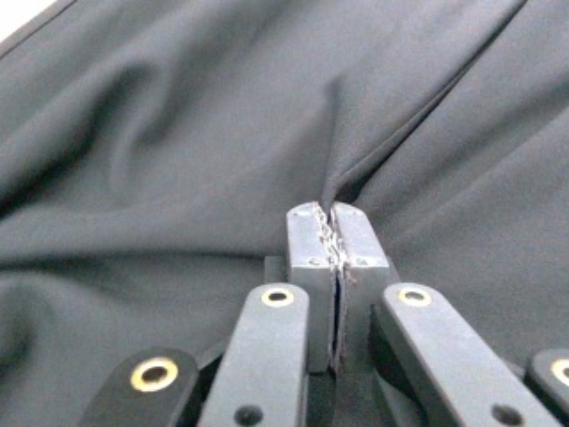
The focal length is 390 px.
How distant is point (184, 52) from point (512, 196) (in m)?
0.151

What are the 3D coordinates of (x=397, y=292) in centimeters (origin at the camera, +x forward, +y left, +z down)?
(7.4, -2.2, 1.5)

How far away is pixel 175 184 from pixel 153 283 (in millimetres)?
41

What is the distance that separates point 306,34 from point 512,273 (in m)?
0.134

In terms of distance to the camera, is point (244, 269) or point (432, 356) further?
point (244, 269)

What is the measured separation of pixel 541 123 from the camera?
0.165 m

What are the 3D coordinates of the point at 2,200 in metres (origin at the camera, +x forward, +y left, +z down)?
(0.144, 0.104, -0.005)

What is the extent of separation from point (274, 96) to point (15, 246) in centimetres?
11.3

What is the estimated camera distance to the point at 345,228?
3.66 inches

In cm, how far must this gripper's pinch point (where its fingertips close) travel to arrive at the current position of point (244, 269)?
3.5

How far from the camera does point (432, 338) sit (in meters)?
0.062

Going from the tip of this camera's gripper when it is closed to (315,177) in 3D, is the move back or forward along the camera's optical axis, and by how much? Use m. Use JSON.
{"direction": "forward", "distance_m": 0.040}

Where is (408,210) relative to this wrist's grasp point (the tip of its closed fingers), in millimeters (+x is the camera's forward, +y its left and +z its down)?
(40, -38, -7)

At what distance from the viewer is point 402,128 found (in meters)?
0.158

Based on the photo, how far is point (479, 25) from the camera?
0.583 feet

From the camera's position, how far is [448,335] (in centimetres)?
6.2

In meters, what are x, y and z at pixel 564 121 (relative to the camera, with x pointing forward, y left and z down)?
(0.162, -0.120, -0.039)

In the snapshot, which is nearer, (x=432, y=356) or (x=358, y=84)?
(x=432, y=356)

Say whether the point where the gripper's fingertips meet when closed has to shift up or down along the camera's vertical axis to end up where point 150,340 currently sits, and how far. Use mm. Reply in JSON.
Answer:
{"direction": "down", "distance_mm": 30}

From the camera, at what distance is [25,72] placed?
6.55 inches

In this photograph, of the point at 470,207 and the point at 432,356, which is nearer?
the point at 432,356

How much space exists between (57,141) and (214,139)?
60 millimetres

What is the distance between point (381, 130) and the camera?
0.154 meters

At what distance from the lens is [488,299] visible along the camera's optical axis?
12.7 cm

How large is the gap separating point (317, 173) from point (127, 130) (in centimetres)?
8.2
